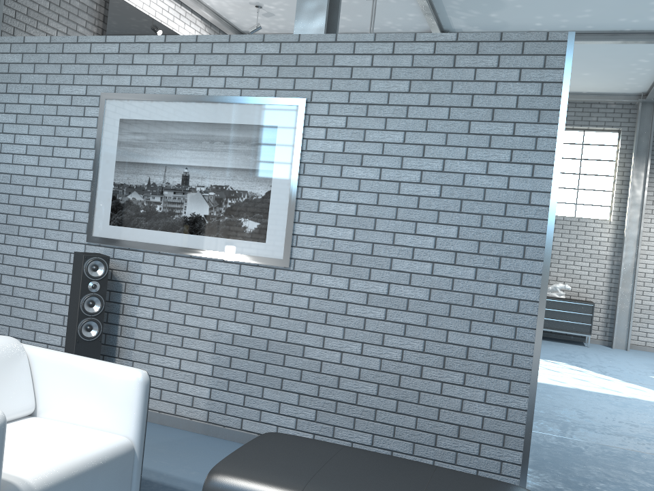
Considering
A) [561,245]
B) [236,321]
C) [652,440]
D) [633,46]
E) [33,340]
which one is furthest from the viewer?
[561,245]

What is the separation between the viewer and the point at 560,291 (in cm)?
959

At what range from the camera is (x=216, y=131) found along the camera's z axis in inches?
149

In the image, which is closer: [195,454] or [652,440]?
[195,454]

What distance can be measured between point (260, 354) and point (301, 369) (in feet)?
0.91

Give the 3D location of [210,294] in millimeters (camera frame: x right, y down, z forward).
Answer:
(-732, 309, 3799)

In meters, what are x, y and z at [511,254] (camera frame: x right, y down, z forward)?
(0.98, 0.05, 3.20)

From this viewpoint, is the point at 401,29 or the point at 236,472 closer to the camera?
the point at 236,472

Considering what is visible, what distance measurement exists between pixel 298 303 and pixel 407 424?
0.93 m

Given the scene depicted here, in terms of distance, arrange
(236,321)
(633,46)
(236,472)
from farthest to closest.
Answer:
(633,46), (236,321), (236,472)

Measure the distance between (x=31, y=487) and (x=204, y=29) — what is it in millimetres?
6949

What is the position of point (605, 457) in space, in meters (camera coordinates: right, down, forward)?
(1.91, 1.45, 4.11)

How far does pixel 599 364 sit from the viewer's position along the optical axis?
25.7ft

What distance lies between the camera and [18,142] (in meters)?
4.33

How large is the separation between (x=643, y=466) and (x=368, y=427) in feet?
6.57

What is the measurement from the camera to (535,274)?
316 centimetres

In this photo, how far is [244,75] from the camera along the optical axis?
3.74 meters

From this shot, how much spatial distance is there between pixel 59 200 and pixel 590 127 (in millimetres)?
8521

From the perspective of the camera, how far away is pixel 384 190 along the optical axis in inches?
135

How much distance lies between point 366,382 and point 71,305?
192cm

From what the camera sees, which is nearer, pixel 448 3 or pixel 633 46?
pixel 448 3

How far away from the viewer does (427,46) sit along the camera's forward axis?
3367 millimetres

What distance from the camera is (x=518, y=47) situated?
10.5 ft
